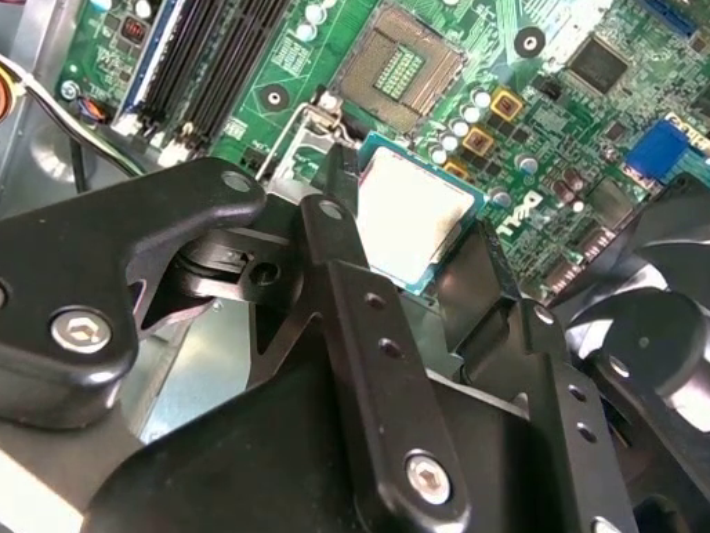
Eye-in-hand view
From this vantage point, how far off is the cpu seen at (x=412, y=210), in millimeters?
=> approx. 150 mm
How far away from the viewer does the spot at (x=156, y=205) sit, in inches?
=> approx. 3.5 in
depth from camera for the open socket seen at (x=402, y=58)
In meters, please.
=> approx. 0.217 m
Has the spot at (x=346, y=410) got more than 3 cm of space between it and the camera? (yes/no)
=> yes
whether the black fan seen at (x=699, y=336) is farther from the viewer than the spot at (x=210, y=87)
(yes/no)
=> no
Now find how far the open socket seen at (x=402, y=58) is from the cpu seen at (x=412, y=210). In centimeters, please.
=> approx. 9.6 cm
